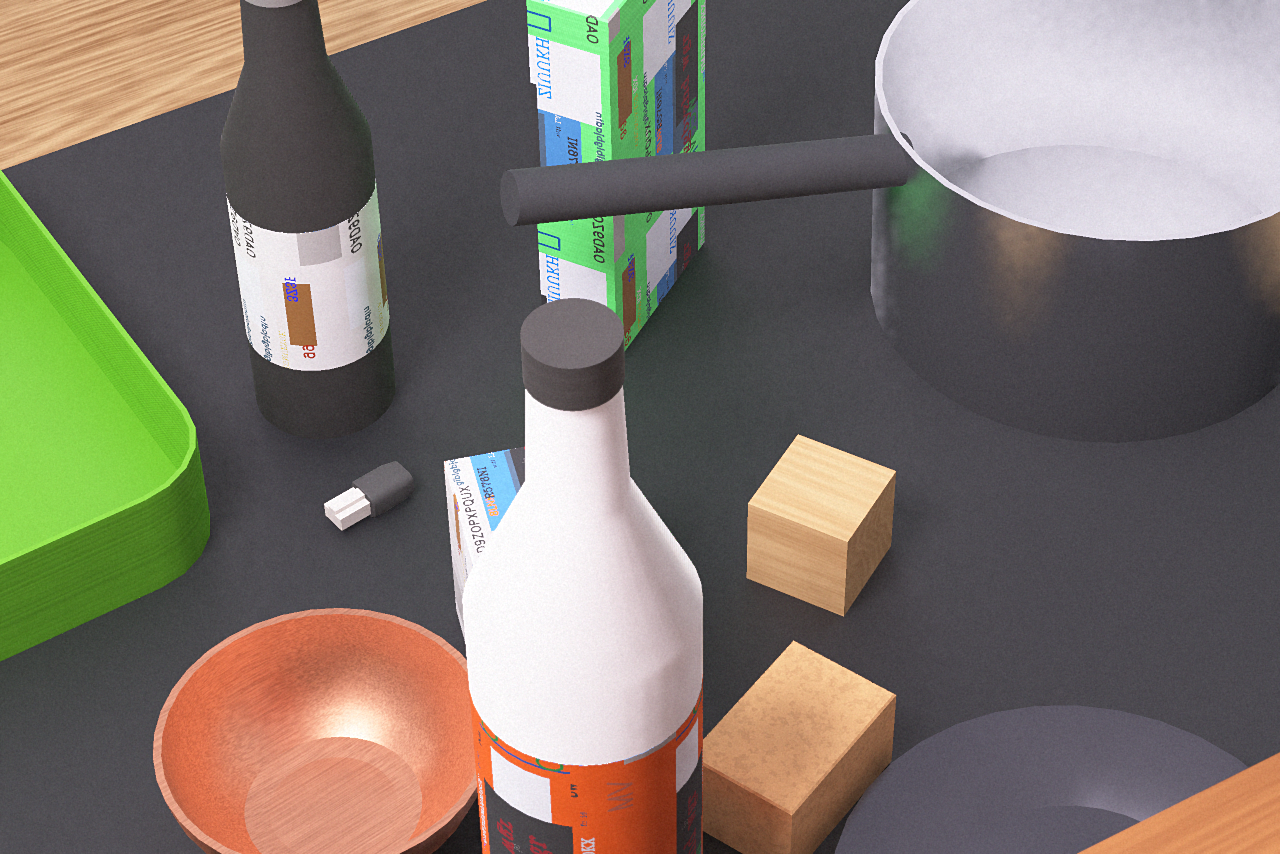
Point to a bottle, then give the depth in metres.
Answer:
[584,625], 0.906 metres

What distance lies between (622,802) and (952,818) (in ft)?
0.623

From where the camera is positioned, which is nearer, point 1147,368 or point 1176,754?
point 1176,754

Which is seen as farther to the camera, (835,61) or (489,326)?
(835,61)

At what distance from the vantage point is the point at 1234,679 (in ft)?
3.792

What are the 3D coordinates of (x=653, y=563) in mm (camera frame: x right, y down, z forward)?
(4, 42, 912)

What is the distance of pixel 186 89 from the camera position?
2497 mm

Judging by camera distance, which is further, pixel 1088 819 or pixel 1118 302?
pixel 1118 302

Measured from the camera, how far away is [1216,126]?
52.93 inches

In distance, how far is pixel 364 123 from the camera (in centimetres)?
117.7

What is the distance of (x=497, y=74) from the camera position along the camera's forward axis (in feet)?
4.691

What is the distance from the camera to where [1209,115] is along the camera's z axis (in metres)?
1.344

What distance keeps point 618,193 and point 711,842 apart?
0.836ft

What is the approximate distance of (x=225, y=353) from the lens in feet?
4.245

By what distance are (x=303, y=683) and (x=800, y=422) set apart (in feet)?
0.830

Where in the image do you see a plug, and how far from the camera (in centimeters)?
(371, 495), 121.5 centimeters

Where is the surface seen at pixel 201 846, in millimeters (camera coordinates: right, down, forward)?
(-155, 149, 1055)

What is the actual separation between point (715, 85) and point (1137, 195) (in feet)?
0.689

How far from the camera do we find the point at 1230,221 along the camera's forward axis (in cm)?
134.1
